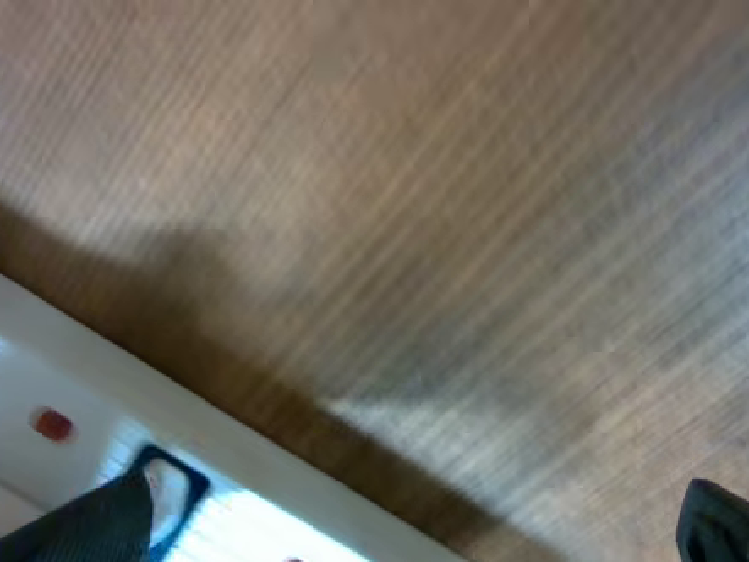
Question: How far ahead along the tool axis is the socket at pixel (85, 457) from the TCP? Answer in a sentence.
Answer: Projected onto the approach axis, the distance from the fingertips to the socket at pixel (85, 457) comes to 8 millimetres.

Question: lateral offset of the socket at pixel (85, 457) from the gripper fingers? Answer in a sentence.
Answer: The TCP must translate sideways to align with the socket at pixel (85, 457), by 62 millimetres to the left.

